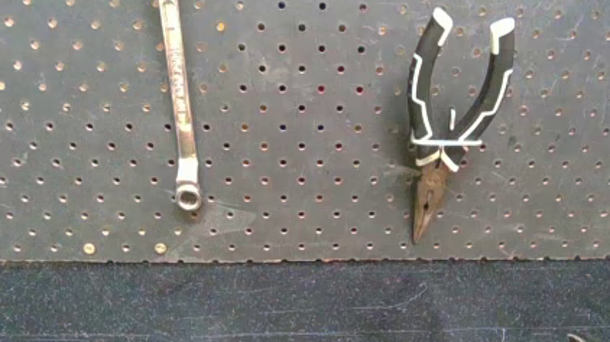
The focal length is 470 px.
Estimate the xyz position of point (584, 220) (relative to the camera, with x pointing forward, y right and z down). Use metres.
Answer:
(0.349, 0.216, 0.038)

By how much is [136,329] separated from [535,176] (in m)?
0.296

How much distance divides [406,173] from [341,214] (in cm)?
5.6

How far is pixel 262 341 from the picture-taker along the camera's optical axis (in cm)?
28.8

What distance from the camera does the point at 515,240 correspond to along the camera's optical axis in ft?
1.161

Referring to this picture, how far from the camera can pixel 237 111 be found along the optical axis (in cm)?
32.2

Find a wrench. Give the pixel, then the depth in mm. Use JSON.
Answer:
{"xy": [175, 64], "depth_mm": 303}

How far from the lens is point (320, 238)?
35.1 centimetres

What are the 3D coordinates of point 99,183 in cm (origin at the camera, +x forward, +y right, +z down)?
(33.5, -14.5, 0.9)

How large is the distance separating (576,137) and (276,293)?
0.241 m

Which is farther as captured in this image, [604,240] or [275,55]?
[604,240]

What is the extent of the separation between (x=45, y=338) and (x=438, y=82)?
30.1 cm

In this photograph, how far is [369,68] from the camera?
314mm

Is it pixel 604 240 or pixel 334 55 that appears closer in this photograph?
pixel 334 55

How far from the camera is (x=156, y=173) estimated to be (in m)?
0.334

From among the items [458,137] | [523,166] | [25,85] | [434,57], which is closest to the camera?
[434,57]

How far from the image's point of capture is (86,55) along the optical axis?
0.310 m

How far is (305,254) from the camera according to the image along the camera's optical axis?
35.5cm
